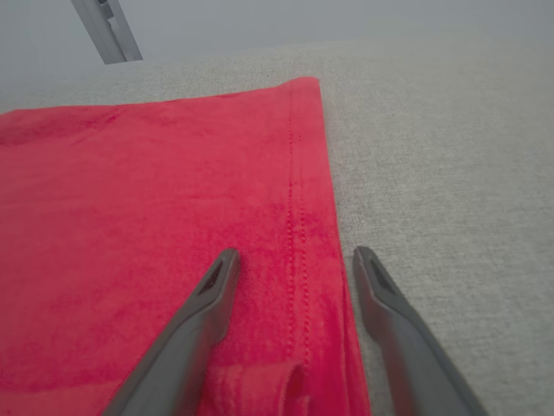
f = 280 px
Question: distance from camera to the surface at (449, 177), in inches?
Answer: I'd say 4.8 inches.

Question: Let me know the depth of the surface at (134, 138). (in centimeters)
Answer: Somewhere near 15.5 centimeters.

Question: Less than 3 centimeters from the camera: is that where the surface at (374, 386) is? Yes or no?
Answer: No.

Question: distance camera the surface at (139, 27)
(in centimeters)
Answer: Roughly 51.9 centimeters from the viewpoint.

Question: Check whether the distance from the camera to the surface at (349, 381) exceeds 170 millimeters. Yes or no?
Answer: No.

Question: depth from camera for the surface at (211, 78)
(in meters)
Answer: 0.215 meters, roughly.

